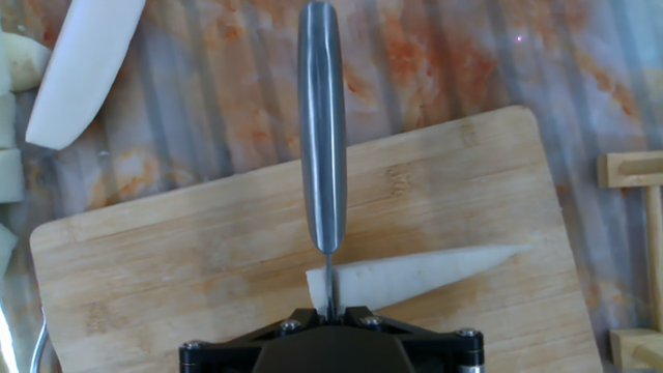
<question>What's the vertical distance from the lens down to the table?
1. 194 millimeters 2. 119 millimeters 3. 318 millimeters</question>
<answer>3. 318 millimeters</answer>
